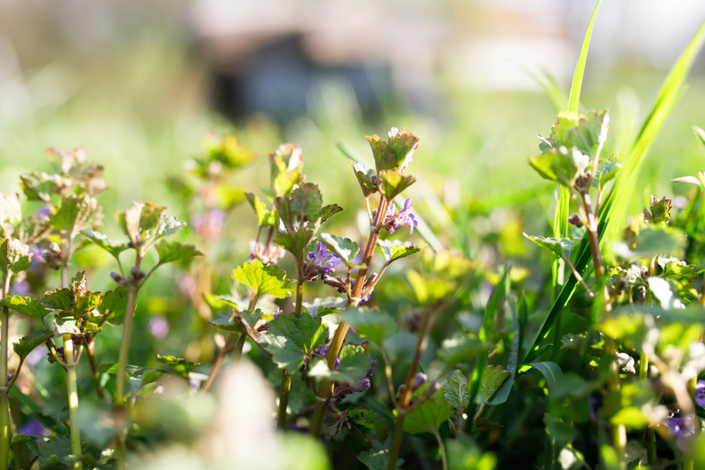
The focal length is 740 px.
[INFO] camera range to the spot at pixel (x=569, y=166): 214 millimeters
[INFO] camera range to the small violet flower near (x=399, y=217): 244 millimeters
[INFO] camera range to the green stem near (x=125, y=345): 226 millimeters
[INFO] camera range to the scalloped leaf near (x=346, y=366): 228 millimeters
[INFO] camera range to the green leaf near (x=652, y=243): 206 millimeters
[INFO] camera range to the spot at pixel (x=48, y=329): 242 millimeters
